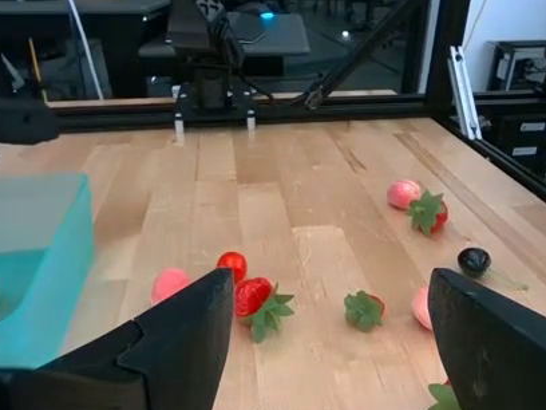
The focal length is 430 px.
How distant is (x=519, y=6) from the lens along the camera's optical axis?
3.06m

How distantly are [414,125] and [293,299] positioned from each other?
45.2 centimetres

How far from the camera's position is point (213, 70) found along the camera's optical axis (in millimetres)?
643

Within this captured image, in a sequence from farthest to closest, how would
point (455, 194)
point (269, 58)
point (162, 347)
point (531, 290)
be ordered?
point (269, 58)
point (455, 194)
point (531, 290)
point (162, 347)

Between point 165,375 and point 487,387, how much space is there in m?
0.06

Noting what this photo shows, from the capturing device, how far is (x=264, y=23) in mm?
1180

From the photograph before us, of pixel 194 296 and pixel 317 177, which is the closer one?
pixel 194 296

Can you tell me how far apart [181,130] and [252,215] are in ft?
0.87

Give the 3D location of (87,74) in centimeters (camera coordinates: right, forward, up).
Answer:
(-39.2, 93.9, 27.6)

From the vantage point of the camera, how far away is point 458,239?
1.286 feet

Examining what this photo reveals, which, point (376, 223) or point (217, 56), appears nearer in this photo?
point (376, 223)

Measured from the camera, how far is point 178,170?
0.53m

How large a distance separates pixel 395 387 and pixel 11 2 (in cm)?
106.5

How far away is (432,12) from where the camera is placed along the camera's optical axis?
2.211 ft

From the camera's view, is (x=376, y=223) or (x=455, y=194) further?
(x=455, y=194)

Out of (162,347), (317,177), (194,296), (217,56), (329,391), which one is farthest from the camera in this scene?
(217,56)

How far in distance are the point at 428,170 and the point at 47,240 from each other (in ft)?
1.38

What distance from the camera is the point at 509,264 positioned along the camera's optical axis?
0.36 meters

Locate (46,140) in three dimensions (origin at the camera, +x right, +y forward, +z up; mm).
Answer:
(-147, 288, 42)

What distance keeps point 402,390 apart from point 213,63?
516 millimetres

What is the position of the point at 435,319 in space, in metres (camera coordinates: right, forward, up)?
(0.037, 0.097, -0.026)

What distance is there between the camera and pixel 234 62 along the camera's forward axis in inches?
24.78

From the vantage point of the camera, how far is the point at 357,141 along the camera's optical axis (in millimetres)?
615
